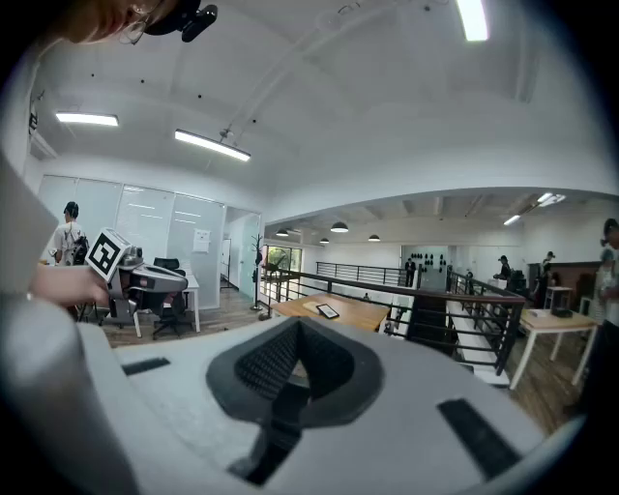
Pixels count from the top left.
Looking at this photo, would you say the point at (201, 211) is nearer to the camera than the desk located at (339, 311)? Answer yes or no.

No.

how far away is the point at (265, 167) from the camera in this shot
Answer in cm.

372.3 centimeters.

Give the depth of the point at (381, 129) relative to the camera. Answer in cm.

177.1 centimeters.

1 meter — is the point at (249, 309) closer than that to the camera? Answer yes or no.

No.

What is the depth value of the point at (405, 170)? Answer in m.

1.560 meters.

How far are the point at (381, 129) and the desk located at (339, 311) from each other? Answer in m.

2.722 meters.

